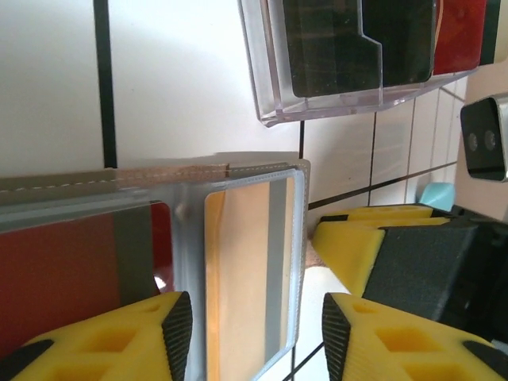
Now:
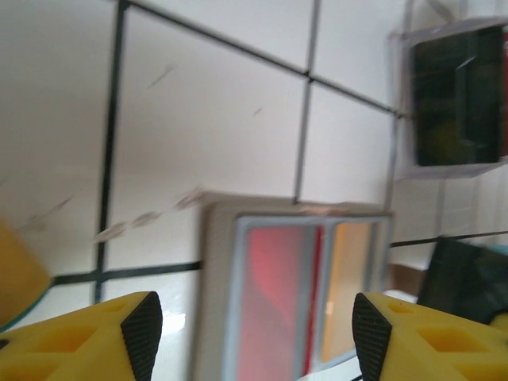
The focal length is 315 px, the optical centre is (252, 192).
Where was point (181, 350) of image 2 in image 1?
out of view
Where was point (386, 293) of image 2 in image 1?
[307, 274]
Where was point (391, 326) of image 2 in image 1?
on the gripper
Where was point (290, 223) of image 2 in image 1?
[82, 213]
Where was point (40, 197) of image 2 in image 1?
out of view
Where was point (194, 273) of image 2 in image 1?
out of view
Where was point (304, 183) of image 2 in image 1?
[124, 128]
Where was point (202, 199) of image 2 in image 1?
out of view
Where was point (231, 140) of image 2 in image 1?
out of view
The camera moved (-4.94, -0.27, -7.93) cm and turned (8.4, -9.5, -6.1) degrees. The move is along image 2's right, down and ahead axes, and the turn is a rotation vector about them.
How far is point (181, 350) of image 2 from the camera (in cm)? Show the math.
Same point in image 1: out of view, so can't triangulate
Estimated depth ≈ 13.8 cm
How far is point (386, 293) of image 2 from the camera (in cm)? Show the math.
Same point in image 1: (307, 274)
Lens distortion: small
Without the rotation = (307, 274) rotated by (-8.4, 9.5, 6.1) degrees = (355, 340)
Parallax in y = 340 - 293 = 47 px
Pixels from centre = 340 - 192 = 148 px
Depth = (focal length × move down - pixels from centre × move ahead) / parallax = (315 × (-0.27) - 148 × (-7.93)) / 47 = (-85.05 - (-1173.64)) / 47 = 1088.59 / 47 = 23.2 cm
